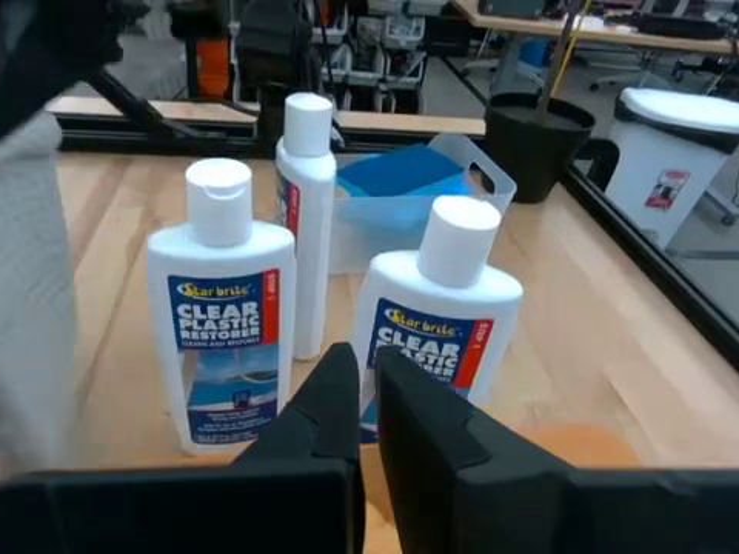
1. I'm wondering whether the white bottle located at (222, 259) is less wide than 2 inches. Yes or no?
No.
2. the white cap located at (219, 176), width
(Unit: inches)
1.0 inches.
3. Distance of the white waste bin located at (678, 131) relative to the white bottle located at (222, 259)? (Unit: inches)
81.5 inches.
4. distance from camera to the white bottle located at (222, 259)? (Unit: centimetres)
21.0 centimetres.
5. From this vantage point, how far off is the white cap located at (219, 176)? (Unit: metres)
0.199 metres.
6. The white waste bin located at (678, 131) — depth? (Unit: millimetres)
1740 millimetres.
